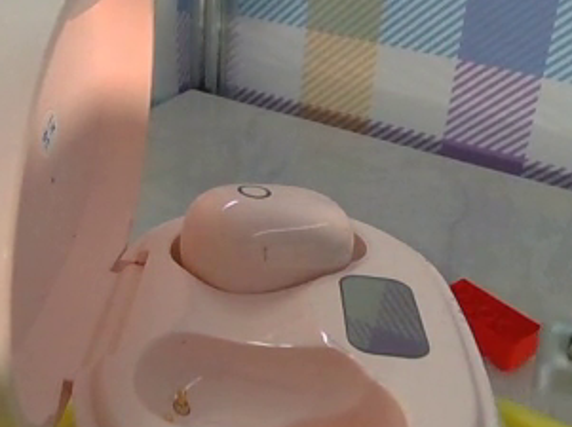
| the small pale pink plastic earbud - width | 0.5 inches |
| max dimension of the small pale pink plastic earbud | 0.8 inches |
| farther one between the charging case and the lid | the charging case |
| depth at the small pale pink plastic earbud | 3.2 inches |
